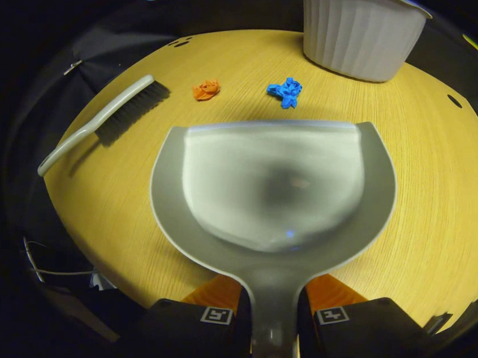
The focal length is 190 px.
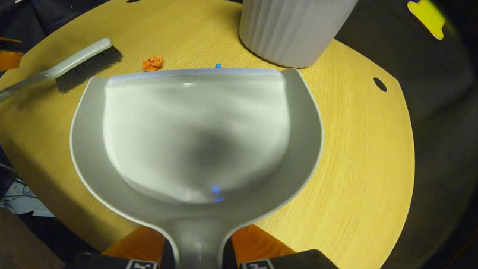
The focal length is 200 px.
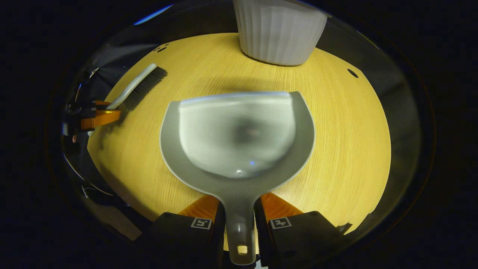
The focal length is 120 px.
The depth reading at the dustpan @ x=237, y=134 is 17.2cm.
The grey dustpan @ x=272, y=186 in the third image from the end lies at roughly 16.3cm from the camera.
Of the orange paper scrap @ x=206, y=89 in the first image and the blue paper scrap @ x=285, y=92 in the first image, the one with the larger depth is the orange paper scrap.
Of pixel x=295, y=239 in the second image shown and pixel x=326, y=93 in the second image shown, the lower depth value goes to pixel x=295, y=239 in the second image shown.
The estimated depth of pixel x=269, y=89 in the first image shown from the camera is 20.6cm.
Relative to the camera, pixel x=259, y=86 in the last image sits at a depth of 21.5cm.
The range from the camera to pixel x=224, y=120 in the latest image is 17.5cm.
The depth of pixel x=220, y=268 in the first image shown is 11.3cm.
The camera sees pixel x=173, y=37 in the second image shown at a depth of 35.2cm.
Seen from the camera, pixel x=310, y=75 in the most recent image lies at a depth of 22.8cm.
